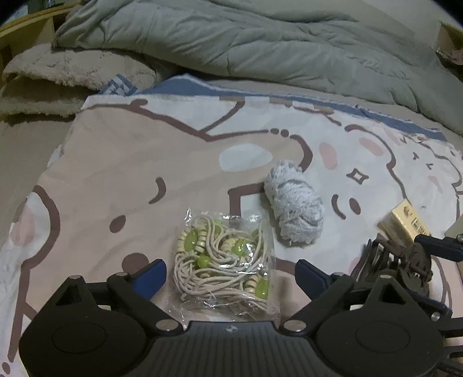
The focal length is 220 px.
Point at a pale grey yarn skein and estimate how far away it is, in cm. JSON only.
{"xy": [294, 204], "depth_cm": 18.1}
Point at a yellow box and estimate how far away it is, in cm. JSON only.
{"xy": [402, 223], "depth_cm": 17.5}
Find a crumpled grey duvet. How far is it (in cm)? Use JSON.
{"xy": [260, 43], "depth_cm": 39.5}
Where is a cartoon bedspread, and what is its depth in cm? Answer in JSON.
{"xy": [116, 162], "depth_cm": 23.4}
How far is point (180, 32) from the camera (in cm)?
31.9
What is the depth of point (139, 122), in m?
0.266
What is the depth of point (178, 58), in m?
0.372
